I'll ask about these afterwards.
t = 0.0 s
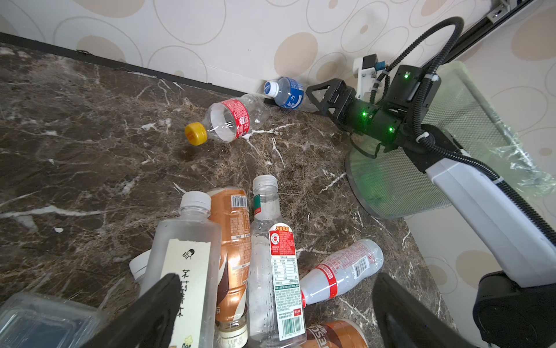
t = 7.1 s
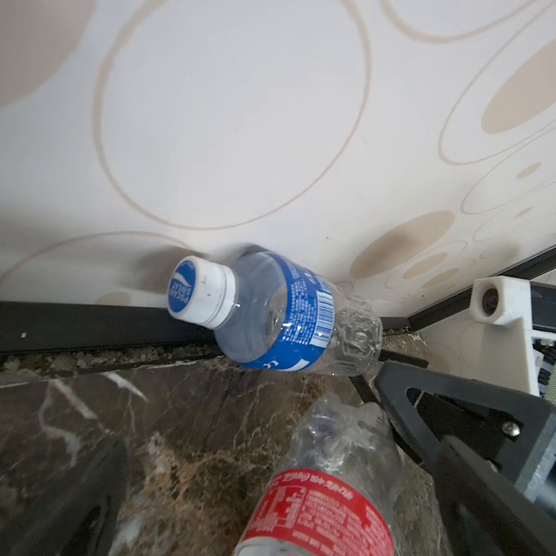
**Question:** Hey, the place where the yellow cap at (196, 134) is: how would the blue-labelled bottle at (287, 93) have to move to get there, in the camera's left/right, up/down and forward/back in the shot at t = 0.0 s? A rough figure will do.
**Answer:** left by 138 millimetres / down by 122 millimetres / back by 176 millimetres

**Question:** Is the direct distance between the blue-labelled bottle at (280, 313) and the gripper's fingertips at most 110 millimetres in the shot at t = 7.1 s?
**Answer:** yep

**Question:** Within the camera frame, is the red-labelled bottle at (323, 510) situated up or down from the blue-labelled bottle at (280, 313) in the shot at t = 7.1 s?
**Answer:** down

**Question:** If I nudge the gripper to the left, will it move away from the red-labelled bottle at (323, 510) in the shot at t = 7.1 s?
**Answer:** yep

